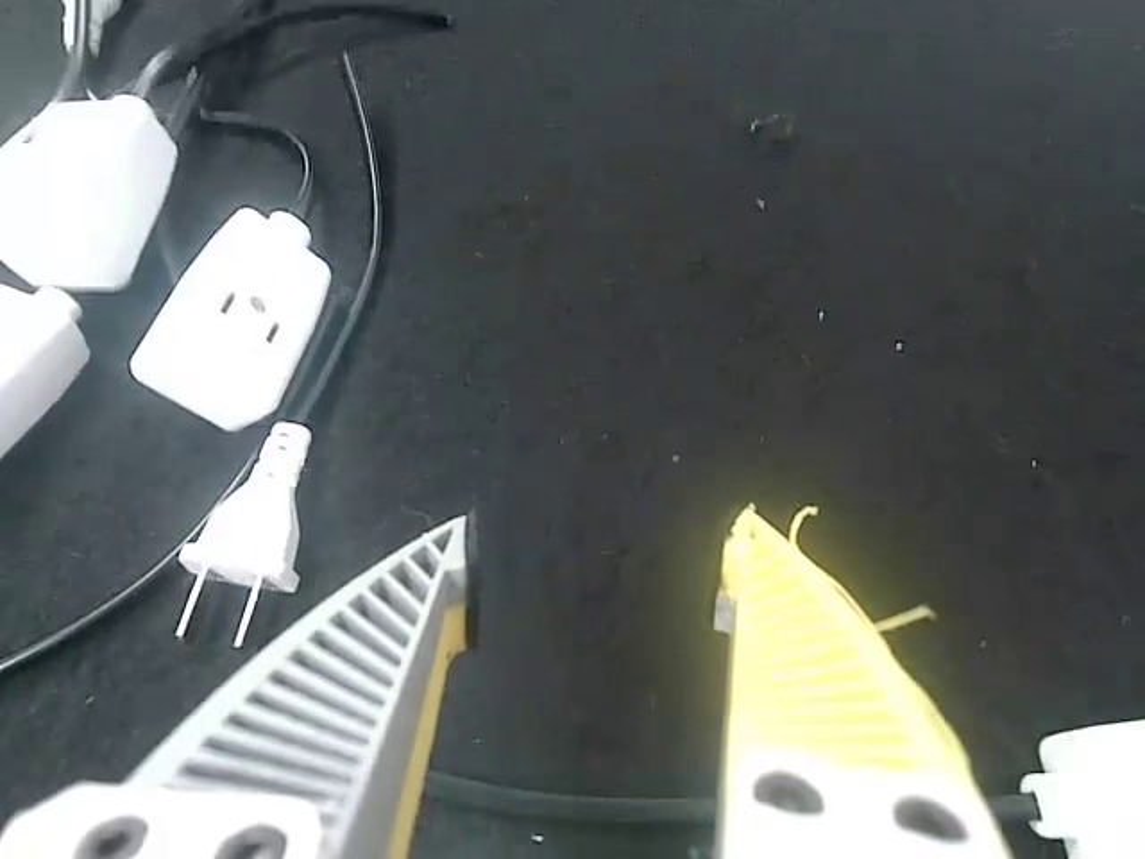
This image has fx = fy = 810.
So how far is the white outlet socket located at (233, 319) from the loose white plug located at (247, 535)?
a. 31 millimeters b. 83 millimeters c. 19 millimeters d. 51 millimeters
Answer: d. 51 millimeters
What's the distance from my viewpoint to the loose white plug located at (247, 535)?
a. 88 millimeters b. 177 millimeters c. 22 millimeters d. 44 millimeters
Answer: b. 177 millimeters
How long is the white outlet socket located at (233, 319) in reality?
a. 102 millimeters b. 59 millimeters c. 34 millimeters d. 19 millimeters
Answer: b. 59 millimeters
